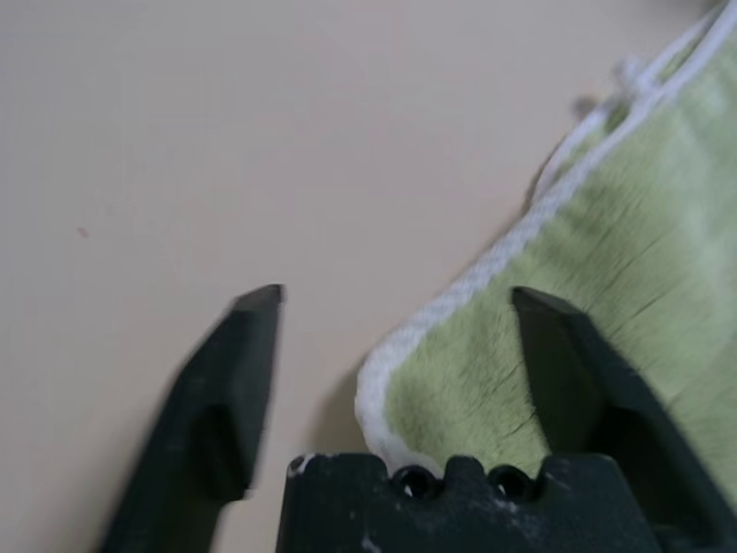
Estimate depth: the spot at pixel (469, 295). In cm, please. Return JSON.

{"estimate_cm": 17.5}

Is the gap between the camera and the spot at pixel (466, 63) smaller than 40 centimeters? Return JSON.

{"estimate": true}

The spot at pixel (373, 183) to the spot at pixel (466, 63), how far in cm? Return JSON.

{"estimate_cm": 10.8}

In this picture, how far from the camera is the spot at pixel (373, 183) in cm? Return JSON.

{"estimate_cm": 21.2}

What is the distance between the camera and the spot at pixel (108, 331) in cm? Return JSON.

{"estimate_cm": 17.6}

